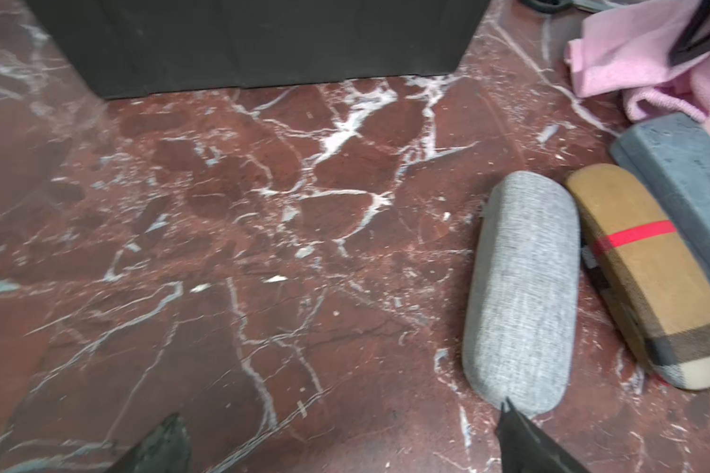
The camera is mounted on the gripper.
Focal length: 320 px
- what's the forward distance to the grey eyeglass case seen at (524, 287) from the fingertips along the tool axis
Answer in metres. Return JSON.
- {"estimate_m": 0.104}
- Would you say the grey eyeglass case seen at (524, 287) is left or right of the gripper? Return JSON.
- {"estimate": "right"}
